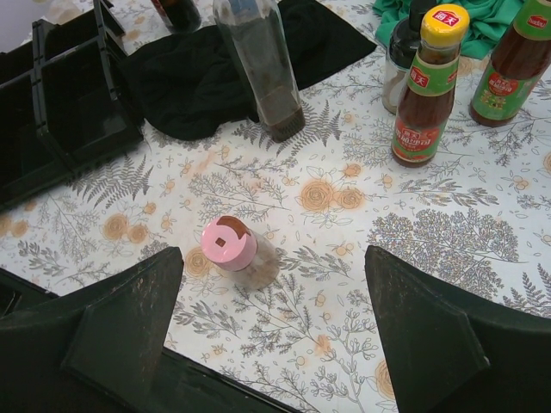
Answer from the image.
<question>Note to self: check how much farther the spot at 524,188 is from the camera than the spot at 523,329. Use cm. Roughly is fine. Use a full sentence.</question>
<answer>The spot at 524,188 sits deeper in the scene than the spot at 523,329, by 32 cm.</answer>
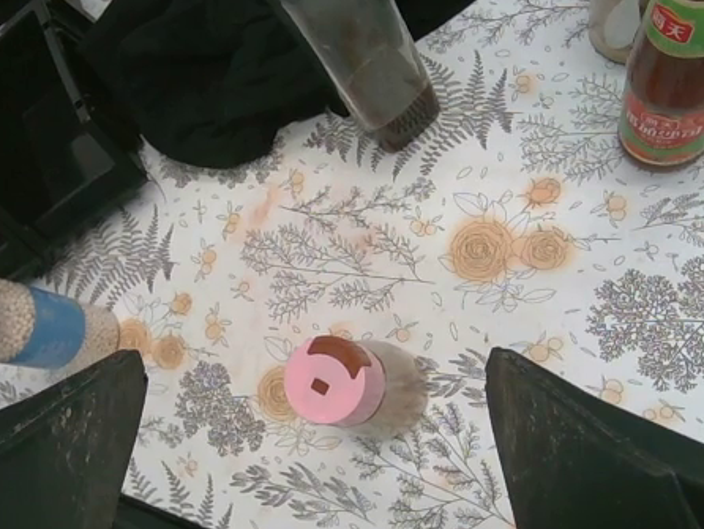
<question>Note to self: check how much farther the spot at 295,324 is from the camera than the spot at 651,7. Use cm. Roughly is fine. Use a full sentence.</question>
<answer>The spot at 295,324 sits deeper in the scene than the spot at 651,7, by 17 cm.</answer>
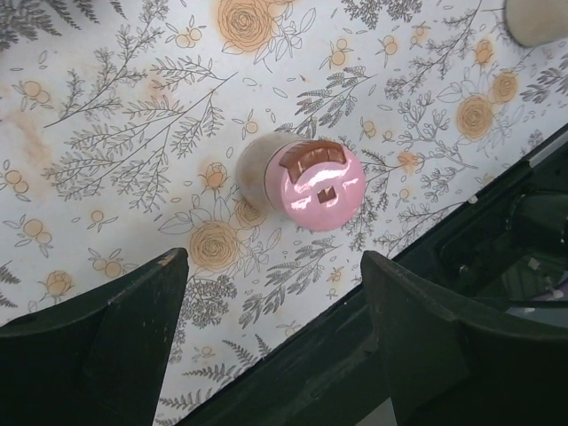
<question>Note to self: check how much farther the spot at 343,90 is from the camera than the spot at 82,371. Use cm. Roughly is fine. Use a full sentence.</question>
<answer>The spot at 343,90 sits deeper in the scene than the spot at 82,371, by 21 cm.</answer>
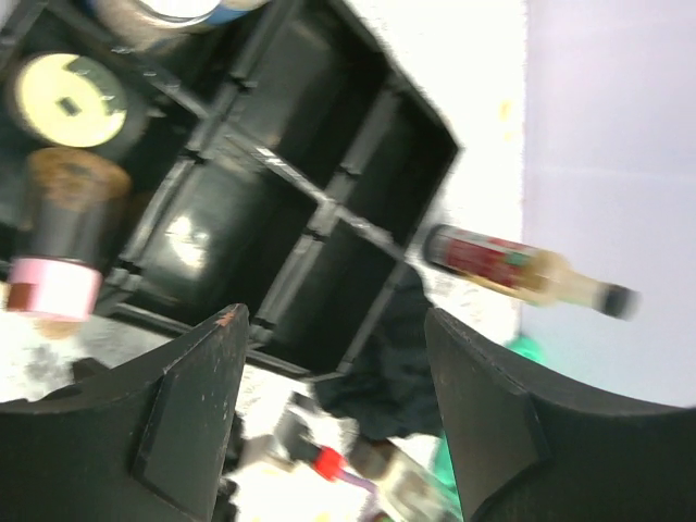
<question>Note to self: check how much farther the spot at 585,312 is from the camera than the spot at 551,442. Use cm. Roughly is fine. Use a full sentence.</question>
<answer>The spot at 585,312 sits deeper in the scene than the spot at 551,442, by 65 cm.</answer>
